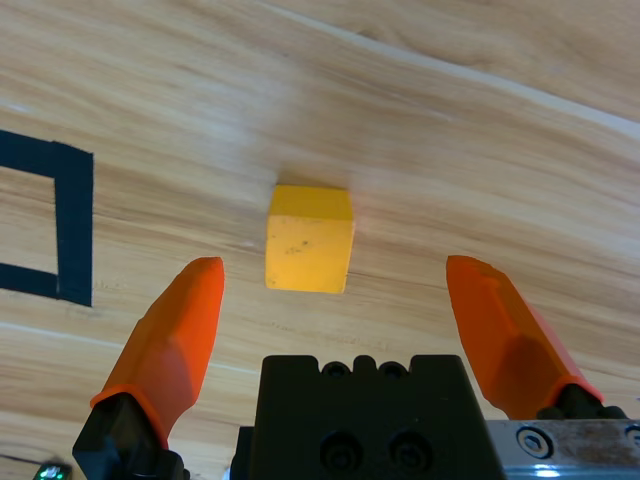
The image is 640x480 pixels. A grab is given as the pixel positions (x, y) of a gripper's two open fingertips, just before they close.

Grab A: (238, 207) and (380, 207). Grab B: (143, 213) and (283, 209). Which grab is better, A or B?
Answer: A

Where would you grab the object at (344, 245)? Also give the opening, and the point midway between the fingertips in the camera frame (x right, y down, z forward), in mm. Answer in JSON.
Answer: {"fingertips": [[250, 225], [366, 231]], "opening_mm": 62, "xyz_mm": [-6, -11, 208]}

